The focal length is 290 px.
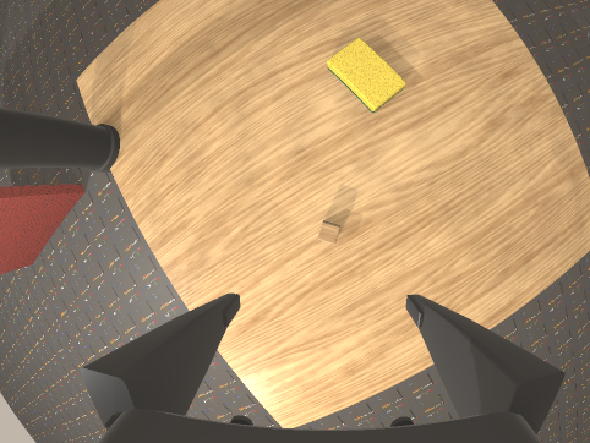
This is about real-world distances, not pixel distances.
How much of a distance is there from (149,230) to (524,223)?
2.087 ft

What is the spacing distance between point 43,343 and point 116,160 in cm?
221.9

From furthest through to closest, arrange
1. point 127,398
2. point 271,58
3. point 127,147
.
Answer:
point 127,147 → point 271,58 → point 127,398

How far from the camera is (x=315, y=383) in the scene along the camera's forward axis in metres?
0.456

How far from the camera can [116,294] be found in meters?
1.385

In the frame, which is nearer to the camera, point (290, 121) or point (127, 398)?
point (127, 398)

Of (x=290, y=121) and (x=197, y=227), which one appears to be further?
(x=197, y=227)

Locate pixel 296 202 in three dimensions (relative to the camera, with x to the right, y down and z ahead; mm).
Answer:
(3, -28, 432)

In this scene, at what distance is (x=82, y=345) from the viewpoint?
1.481 meters

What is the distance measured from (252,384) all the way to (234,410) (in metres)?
1.179

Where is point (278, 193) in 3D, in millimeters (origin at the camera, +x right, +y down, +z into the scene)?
(-25, -41, 435)

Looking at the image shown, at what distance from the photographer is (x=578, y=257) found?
1.209 feet

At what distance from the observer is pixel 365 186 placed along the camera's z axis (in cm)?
41.7

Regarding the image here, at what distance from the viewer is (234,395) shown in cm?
134.6

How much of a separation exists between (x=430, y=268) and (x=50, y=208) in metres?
1.709

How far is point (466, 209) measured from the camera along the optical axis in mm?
398

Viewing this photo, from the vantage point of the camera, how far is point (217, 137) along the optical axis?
440 mm
